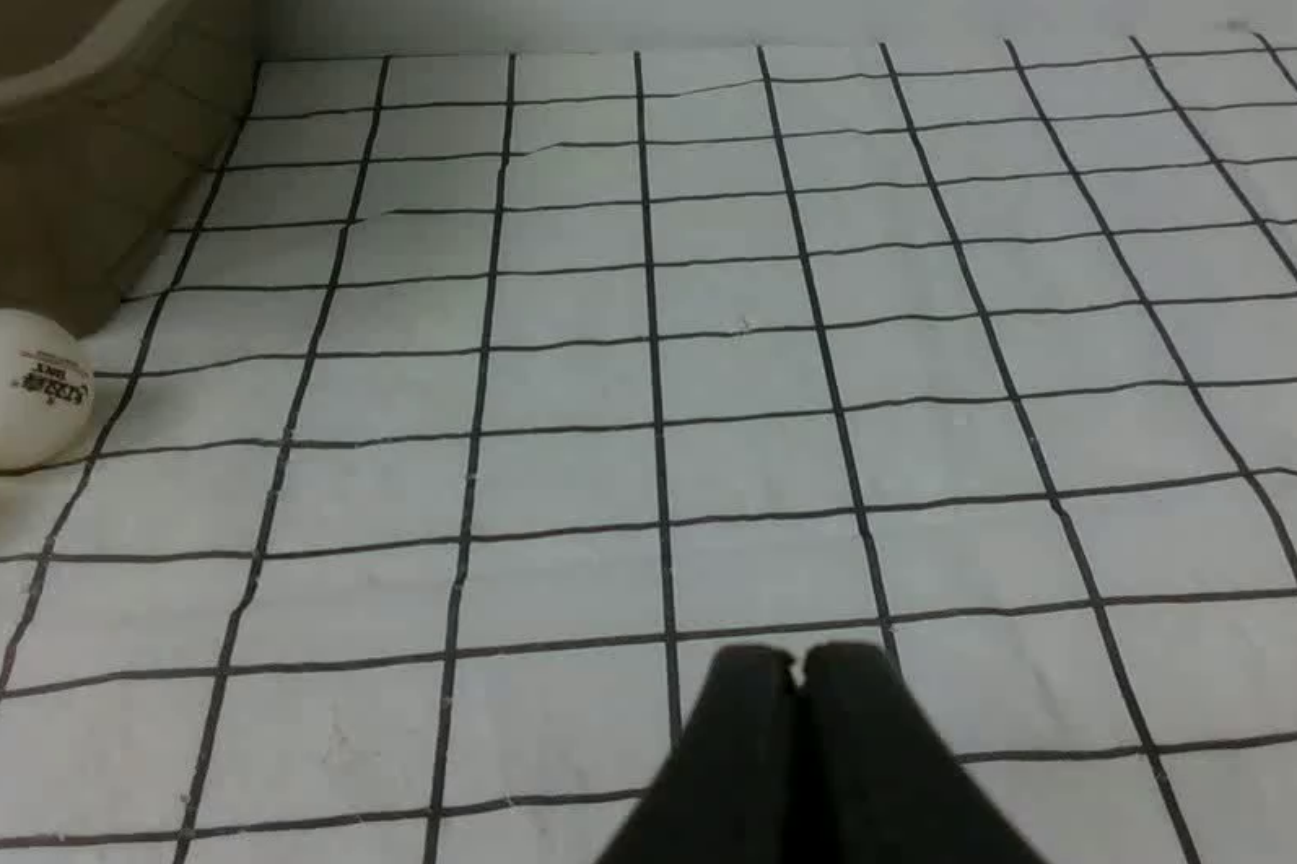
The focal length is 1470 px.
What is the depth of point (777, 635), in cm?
32.6
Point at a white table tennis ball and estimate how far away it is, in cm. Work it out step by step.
Pixel: (7, 389)
Edges: (5, 309), (5, 469)
Apparent size = 469 - 309 = 160 px
Real size ≈ 4.0 cm
Distance from the camera = focal length · real size / apparent size = 1470 · 4.0 / 160 = 36.8 cm
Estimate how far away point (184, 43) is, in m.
0.448
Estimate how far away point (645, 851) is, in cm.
8.4
